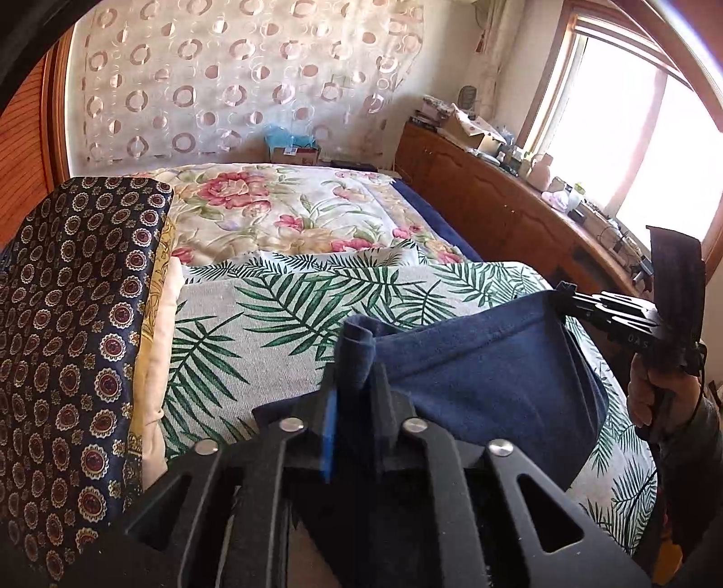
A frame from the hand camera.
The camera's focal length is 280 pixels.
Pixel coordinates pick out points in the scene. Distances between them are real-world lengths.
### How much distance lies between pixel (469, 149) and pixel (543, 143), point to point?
approximately 556 mm

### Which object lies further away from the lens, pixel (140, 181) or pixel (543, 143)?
pixel (543, 143)

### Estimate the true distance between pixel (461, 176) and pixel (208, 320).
approximately 1586 mm

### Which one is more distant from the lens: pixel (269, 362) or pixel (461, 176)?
pixel (461, 176)

